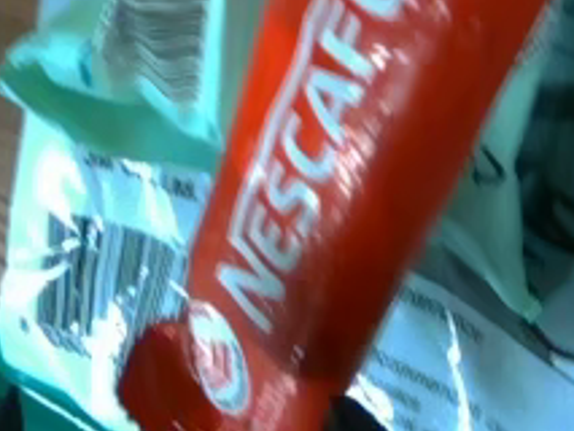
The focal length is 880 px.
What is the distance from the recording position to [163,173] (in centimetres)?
15.1

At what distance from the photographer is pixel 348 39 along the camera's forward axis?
3.29 inches

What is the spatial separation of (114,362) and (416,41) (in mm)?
109

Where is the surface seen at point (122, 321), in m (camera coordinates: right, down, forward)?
(-0.031, 0.020, 0.165)

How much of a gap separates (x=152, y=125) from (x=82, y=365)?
69 millimetres

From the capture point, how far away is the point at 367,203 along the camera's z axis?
90 mm

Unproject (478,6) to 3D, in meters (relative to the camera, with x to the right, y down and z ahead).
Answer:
(0.016, -0.018, 0.077)

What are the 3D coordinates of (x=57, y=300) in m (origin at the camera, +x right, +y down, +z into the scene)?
(-0.046, 0.017, 0.173)

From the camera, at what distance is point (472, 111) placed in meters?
0.083

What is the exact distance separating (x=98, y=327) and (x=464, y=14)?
0.113 m

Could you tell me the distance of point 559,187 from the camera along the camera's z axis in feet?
0.352

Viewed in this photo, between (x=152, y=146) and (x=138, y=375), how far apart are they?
33 millimetres

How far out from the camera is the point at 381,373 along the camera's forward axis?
0.454ft

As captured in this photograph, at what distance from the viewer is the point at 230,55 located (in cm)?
10.4

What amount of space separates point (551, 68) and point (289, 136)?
0.032 metres

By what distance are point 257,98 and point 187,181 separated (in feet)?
0.194

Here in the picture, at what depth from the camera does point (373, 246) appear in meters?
0.092

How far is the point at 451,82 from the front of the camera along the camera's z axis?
0.266ft
